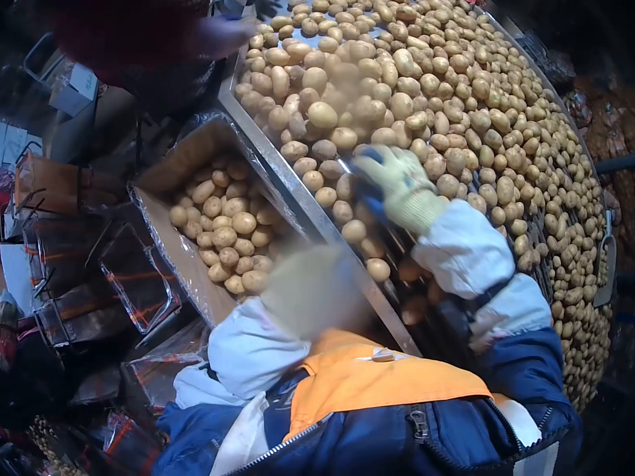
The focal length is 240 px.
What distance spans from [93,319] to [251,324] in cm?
99.0

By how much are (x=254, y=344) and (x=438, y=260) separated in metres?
0.261

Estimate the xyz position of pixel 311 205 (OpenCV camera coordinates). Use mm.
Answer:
(-9, -52, 387)

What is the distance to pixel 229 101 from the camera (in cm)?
39.6

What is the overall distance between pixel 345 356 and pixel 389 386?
0.490ft

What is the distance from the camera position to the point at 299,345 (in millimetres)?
291

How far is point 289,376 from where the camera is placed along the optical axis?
0.320m

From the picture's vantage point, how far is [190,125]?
398mm

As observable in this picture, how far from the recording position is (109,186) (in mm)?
597

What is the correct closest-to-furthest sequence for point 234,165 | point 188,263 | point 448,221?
point 448,221
point 188,263
point 234,165

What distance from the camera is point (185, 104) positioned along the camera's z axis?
628 mm

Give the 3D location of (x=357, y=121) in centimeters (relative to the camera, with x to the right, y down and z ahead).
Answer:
(7.7, -21.3, 41.0)

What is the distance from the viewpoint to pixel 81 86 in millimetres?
788

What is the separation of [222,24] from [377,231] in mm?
496

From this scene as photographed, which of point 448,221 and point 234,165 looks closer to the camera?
point 448,221

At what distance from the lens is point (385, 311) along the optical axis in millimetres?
385

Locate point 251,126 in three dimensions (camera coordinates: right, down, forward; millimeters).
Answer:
(-116, -202, 393)

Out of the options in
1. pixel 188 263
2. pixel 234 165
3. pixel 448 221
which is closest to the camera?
pixel 448 221

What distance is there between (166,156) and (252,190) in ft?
0.714

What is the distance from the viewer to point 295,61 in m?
0.411

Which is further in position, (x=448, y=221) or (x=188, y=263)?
(x=188, y=263)

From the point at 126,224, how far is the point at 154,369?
1.741 feet
